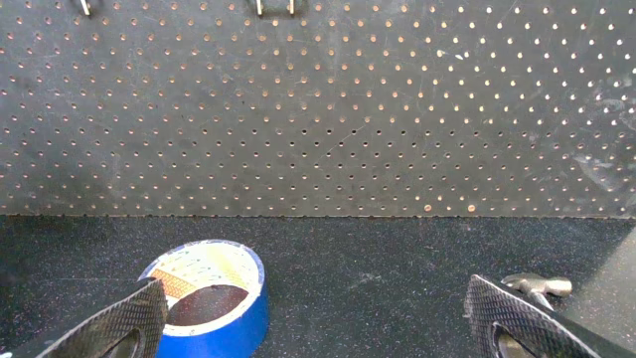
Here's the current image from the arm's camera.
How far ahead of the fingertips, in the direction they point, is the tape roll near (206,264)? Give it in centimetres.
13.8 centimeters
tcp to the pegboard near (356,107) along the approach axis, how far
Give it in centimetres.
25.0 centimeters
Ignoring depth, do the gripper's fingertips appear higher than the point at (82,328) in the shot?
yes
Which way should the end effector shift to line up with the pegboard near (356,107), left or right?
right
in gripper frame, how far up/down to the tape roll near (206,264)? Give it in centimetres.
down by 12.0 centimeters
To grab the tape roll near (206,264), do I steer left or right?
left
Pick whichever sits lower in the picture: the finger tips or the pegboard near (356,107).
the finger tips
